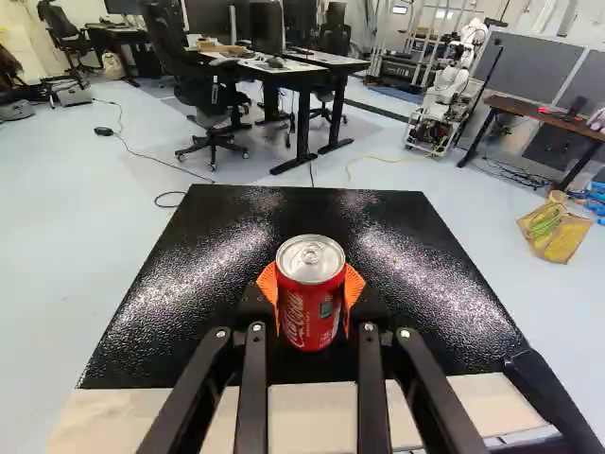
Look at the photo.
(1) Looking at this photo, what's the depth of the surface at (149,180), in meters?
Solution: Approx. 1.799 meters.
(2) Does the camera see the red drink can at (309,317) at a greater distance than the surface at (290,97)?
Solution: No.
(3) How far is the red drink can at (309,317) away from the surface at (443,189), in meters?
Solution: Approx. 2.333 meters.
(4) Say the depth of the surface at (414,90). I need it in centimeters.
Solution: Approx. 452.2 centimeters.
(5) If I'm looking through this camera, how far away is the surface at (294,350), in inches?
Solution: Approx. 9.3 inches.
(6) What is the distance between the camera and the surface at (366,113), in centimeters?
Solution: Approx. 362.3 centimeters.
